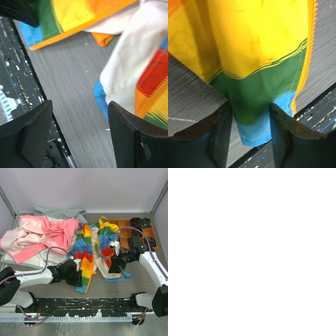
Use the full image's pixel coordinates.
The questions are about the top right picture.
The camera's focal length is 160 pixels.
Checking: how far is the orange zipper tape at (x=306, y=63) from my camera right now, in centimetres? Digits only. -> 13.6
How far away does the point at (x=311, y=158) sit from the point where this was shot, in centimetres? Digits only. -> 4.8
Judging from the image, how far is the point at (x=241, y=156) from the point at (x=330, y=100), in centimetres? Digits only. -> 15.7
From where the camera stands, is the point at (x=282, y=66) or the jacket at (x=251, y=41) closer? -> jacket at (x=251, y=41)
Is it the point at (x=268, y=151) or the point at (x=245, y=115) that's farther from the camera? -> point at (x=268, y=151)
